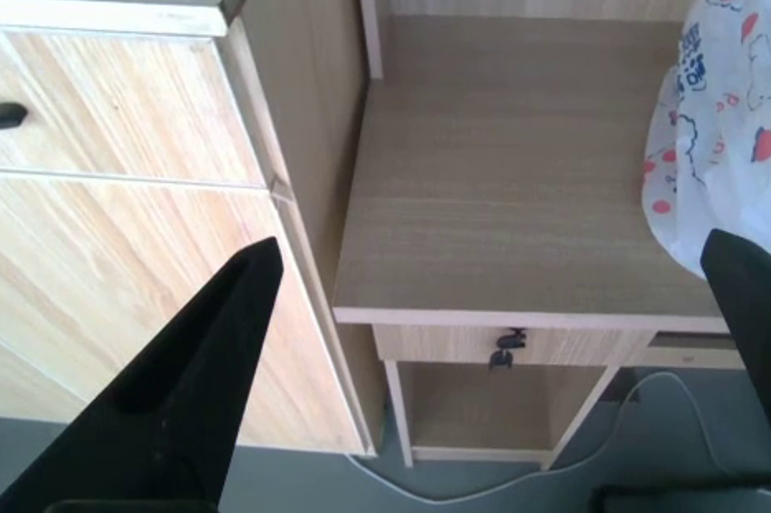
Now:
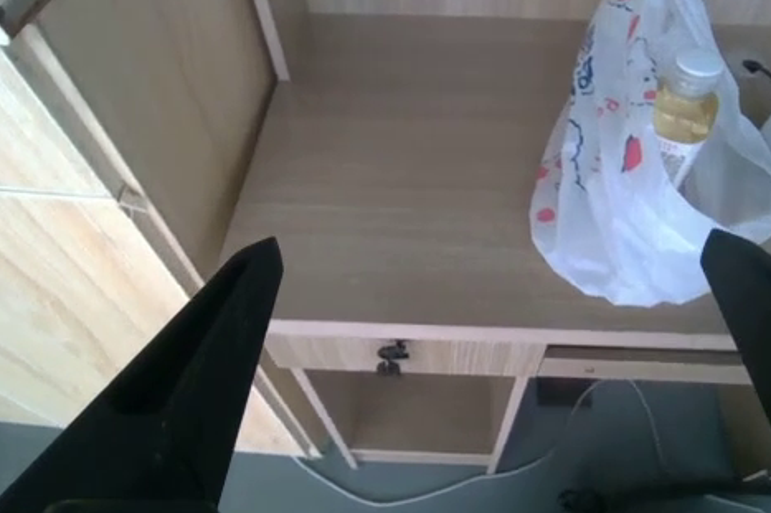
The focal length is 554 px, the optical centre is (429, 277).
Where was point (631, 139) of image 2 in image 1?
[762, 131]
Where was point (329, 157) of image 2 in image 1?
[432, 153]
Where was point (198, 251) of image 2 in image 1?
[319, 244]
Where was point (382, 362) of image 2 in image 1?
[497, 351]
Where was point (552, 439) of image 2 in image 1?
[603, 436]
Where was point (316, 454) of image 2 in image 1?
[372, 452]
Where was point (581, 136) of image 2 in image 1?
[696, 130]
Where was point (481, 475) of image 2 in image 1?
[535, 472]
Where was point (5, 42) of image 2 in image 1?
[222, 33]
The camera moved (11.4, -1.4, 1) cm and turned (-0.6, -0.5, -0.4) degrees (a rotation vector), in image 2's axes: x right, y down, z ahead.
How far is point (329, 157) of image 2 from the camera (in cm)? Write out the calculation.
Match in image 1: (432, 153)
Lens distortion: small
Corrected for the turn = (432, 153) rotated by (0.6, 0.5, 0.4) degrees = (438, 147)
Shift in x = 438 - 329 = 109 px
Pixels from centre = 438 - 429 = 9 px
Depth = (focal length * move right - pixels from centre * move ahead) / shift = (554 * 11.4 - 9 * 1) / 109 = (6315.6 - 9) / 109 = 6306.6 / 109 = 57.9 cm
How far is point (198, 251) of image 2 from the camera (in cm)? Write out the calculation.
Match in image 1: (319, 244)
Lens distortion: small
Corrected for the turn = (319, 244) rotated by (0.6, 0.5, 0.4) degrees = (324, 237)
Shift in x = 324 - 198 = 126 px
Pixels from centre = 324 - 429 = -105 px
Depth = (focal length * move right - pixels from centre * move ahead) / shift = (554 * 11.4 - (-105) * 1) / 126 = (6315.6 - (-105)) / 126 = 6420.6 / 126 = 51.0 cm
